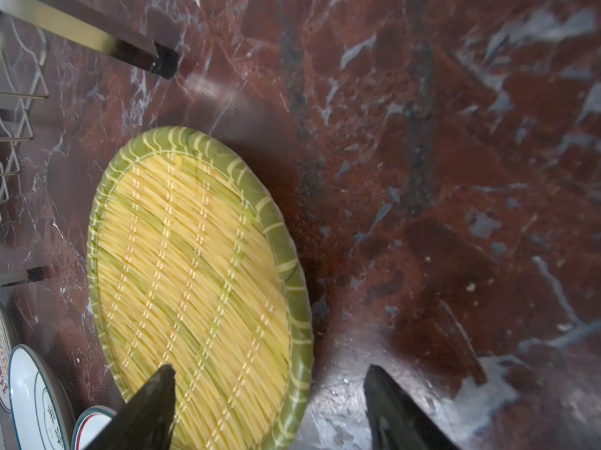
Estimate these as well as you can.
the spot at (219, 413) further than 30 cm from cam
No.
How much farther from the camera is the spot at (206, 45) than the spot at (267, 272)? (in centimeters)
2.3 cm.
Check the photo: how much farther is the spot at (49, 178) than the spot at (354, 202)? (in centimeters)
13.9 cm.
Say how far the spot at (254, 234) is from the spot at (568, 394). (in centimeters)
11.2 cm.
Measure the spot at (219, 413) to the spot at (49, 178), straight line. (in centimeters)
28.7 cm.
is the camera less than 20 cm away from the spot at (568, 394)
Yes.
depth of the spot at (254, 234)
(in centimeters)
11.8 cm.
